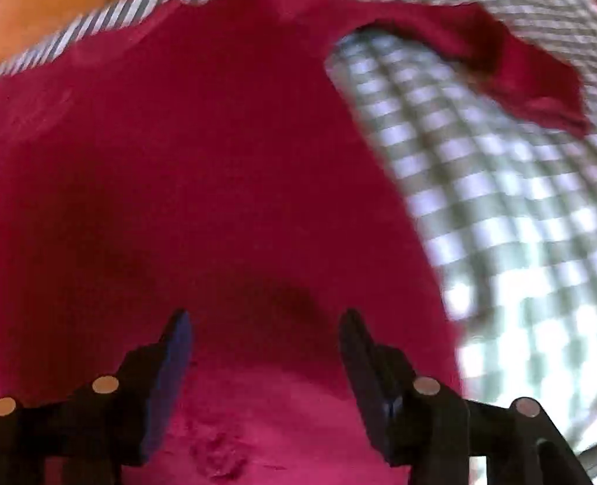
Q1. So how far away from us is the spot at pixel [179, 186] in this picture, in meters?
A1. Approx. 0.200 metres

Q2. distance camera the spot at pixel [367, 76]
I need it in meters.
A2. Approx. 0.255 metres

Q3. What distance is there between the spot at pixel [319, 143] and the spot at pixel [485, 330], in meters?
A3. Approx. 0.138 metres

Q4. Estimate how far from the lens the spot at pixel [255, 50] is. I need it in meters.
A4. Approx. 0.264 metres

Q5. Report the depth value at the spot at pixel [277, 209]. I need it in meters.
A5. Approx. 0.184 metres

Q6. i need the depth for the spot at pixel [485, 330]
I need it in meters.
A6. Approx. 0.149 metres

